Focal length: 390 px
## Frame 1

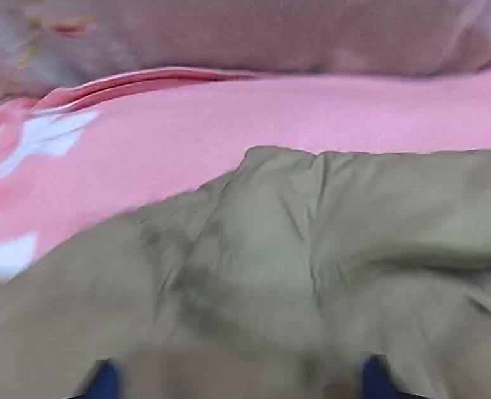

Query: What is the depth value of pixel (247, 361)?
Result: Around 14.5 cm.
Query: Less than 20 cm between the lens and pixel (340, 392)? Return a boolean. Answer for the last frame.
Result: true
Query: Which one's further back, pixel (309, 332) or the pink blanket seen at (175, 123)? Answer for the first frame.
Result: The farther one is the pink blanket seen at (175, 123).
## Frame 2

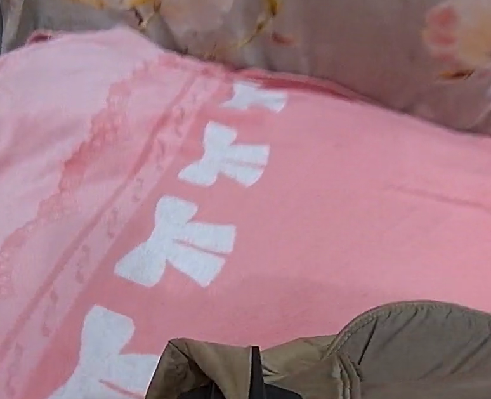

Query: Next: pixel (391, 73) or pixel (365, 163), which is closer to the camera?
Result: Pretty sure it's pixel (365, 163).
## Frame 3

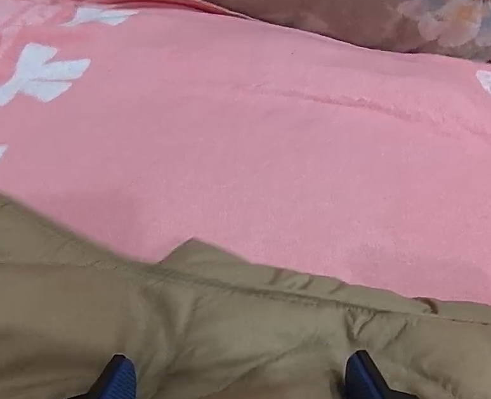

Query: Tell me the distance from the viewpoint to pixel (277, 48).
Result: It's 40.3 cm away.
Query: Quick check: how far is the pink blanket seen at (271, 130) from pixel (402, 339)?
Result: Roughly 20.1 cm.
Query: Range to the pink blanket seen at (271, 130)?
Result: About 29.6 cm from the camera.
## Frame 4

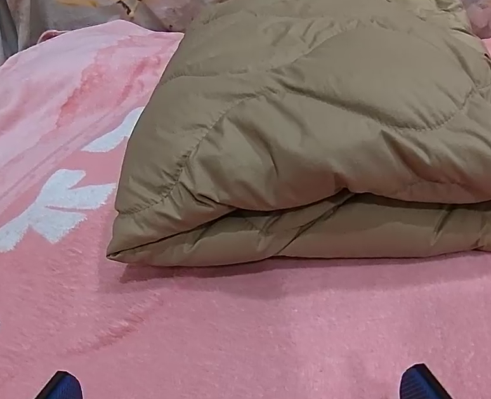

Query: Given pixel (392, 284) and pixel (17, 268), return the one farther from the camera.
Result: Probably pixel (17, 268).
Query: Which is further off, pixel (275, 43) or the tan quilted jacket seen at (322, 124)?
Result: Pixel (275, 43), by depth.
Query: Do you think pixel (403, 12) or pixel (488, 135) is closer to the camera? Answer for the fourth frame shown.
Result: Pixel (488, 135) is closest.
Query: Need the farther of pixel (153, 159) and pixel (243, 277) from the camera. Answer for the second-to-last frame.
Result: It would be pixel (153, 159).
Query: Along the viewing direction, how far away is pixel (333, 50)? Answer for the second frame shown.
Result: Roughly 56.1 cm.
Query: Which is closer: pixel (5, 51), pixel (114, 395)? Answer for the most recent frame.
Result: Pixel (114, 395) is in front.
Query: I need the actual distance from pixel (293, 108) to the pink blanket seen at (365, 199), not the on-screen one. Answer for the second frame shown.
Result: Around 18.9 cm, point to point.
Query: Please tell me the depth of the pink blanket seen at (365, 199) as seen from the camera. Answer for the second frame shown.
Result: The camera is 43.5 cm from the pink blanket seen at (365, 199).
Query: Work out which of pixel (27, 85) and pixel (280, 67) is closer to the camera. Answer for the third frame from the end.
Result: Pretty sure it's pixel (27, 85).
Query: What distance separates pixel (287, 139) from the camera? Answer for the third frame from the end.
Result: It's about 50.2 cm away.
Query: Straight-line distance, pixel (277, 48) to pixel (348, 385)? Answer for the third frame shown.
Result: roughly 37.2 cm
